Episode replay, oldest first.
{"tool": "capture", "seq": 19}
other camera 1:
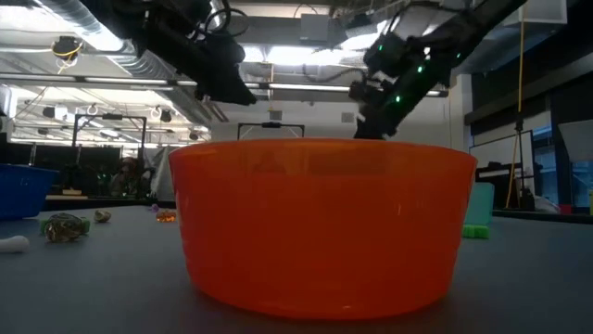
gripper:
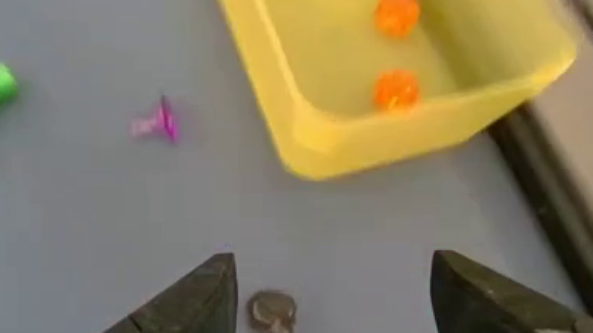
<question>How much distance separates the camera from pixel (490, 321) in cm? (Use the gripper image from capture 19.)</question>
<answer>7.9 centimetres</answer>
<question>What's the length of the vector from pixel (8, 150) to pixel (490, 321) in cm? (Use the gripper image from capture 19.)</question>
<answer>21.9 centimetres</answer>
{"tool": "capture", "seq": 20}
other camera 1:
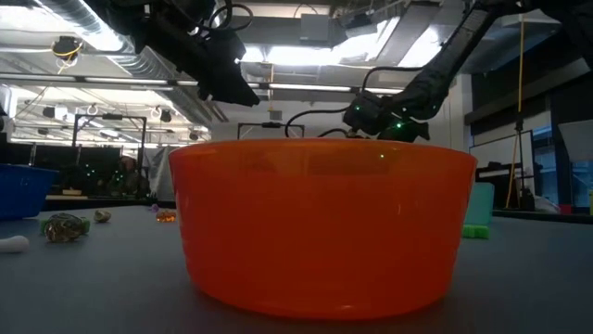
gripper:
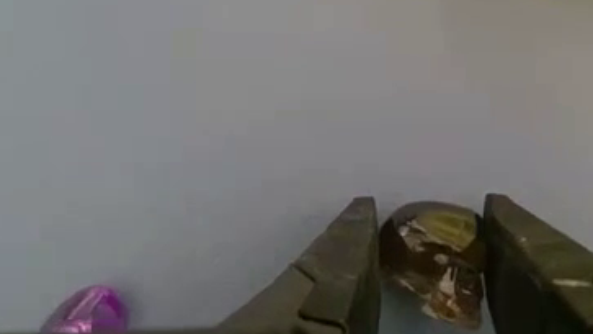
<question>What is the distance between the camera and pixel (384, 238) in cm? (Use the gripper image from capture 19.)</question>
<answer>23.6 centimetres</answer>
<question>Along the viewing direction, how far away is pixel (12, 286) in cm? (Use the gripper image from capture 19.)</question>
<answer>19.8 centimetres</answer>
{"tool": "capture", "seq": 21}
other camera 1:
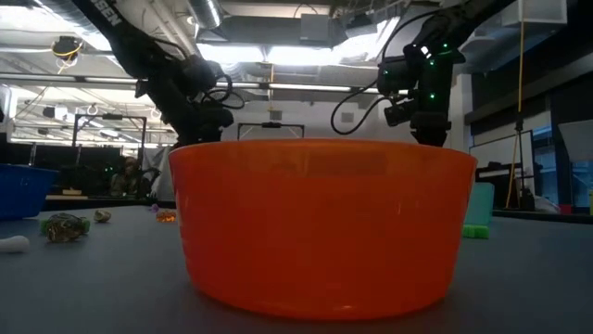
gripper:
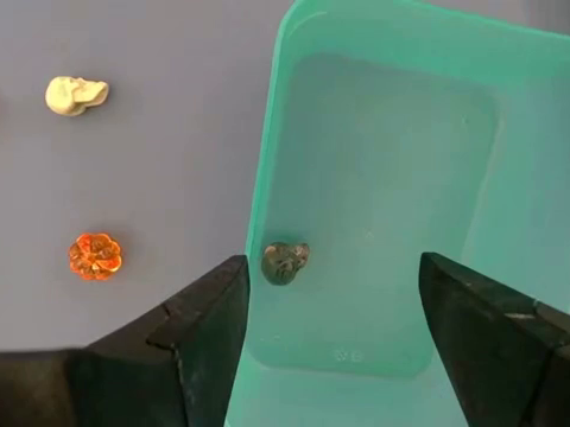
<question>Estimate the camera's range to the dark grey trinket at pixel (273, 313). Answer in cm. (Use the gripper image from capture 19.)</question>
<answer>20.5 centimetres</answer>
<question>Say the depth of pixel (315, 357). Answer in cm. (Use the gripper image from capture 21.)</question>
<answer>21.6 centimetres</answer>
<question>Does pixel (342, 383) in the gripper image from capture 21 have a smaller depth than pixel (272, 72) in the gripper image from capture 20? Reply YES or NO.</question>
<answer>NO</answer>
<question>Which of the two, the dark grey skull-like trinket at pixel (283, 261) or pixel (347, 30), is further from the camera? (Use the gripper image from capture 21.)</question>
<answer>the dark grey skull-like trinket at pixel (283, 261)</answer>
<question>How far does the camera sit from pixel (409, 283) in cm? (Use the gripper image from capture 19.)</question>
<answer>22.8 centimetres</answer>
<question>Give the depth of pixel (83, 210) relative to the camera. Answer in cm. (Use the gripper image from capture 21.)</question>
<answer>18.8 centimetres</answer>
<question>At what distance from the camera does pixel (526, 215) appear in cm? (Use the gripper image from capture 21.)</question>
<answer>17.2 centimetres</answer>
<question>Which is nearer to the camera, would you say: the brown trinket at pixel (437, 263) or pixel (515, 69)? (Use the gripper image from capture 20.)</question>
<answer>the brown trinket at pixel (437, 263)</answer>
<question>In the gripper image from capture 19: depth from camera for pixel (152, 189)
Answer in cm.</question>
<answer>22.7 centimetres</answer>
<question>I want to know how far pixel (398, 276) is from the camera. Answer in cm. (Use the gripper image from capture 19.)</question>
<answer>22.9 centimetres</answer>
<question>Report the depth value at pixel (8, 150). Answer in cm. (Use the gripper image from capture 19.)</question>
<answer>22.3 centimetres</answer>
